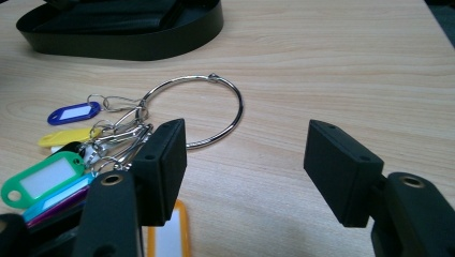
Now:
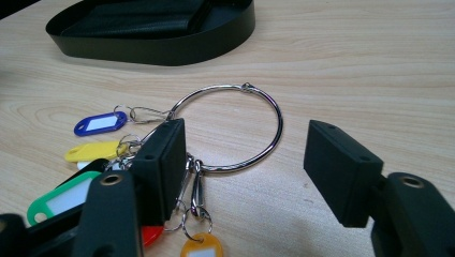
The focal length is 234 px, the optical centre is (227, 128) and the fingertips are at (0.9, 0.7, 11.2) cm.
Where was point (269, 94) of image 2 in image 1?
[233, 83]
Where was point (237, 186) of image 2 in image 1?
[201, 160]
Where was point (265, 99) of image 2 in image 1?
[229, 87]
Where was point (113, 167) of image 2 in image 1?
[86, 148]
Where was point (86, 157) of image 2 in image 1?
[59, 142]
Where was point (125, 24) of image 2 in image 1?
[98, 22]
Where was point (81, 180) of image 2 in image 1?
[54, 160]
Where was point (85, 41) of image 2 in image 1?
[58, 37]
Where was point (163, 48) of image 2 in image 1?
[136, 44]
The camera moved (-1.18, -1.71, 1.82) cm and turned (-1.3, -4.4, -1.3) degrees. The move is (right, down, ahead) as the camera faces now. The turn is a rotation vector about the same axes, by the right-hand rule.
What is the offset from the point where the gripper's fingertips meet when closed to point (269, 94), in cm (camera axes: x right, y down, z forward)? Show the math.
Match in image 1: (233, 83)
Lens distortion: small
With the camera's turn undone = (233, 83) rotated by (1.3, 4.4, 1.3) degrees = (252, 78)
Shift in x = 252 - 269 = -17 px
Pixels from centre = 252 - 227 = 25 px
Depth = (focal length · move right - pixels from centre · move ahead) / shift = (234 · (-1.18) - 25 · 1.82) / (-17) = (-276.12 - 45.5) / (-17) = -321.62 / (-17) = 18.9 cm
Right of the camera = (x - centre x) · depth / focal length = (269 - 227) · 18.9 / 234 = 3.4 cm
Down from the camera = (y - centre y) · depth / focal length = (94 - 128) · 18.9 / 234 = -2.7 cm
Offset = (right, down, depth) - fingertips = (3.4, -2.7, 18.9) - (0.9, 0.7, 11.2) = (2.5, -3.4, 7.7) cm
Between the fingers? no
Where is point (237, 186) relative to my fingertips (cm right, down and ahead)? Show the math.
Match in image 1: (201, 160)
Lens distortion: small
With the camera's turn undone = (201, 160) rotated by (1.3, 4.4, 1.3) degrees = (218, 154)
Shift in y = 154 - 186 = -32 px
Pixels from centre = 154 - 128 = 26 px
Depth = (focal length · move down - pixels from centre · move ahead) / shift = (234 · (-1.71) - 26 · 1.82) / (-32) = (-400.14 - 47.32) / (-32) = -447.46 / (-32) = 14.0 cm
Right of the camera = (x - centre x) · depth / focal length = (237 - 227) · 14.0 / 234 = 0.6 cm
Down from the camera = (y - centre y) · depth / focal length = (186 - 128) · 14.0 / 234 = 3.5 cm
Offset = (right, down, depth) - fingertips = (0.6, 3.5, 14.0) - (0.9, 0.7, 11.2) = (-0.3, 2.8, 2.8) cm
Between the fingers? no
